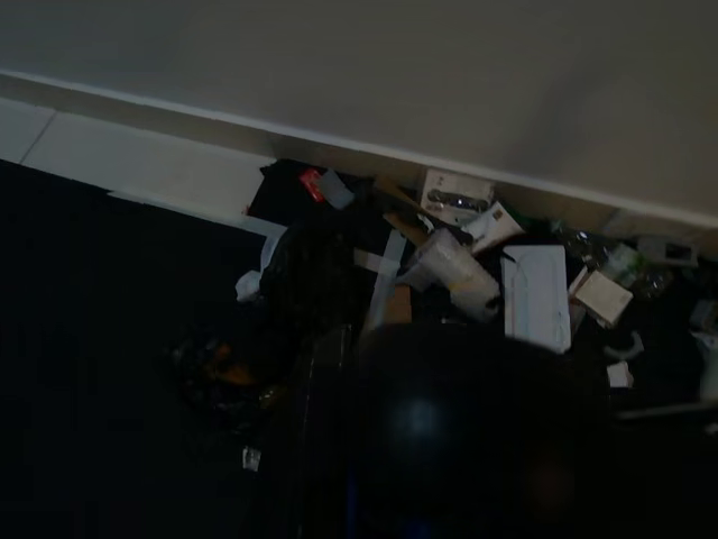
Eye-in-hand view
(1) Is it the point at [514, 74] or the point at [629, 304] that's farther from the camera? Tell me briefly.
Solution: Farther: the point at [629, 304]
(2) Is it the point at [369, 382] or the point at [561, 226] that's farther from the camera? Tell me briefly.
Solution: Farther: the point at [561, 226]
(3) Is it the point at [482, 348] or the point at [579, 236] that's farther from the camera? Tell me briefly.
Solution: Farther: the point at [579, 236]
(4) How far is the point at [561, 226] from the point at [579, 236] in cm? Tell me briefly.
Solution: Just about 3.2 centimeters.
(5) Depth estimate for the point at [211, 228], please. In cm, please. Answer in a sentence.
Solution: That's 81.2 centimeters.
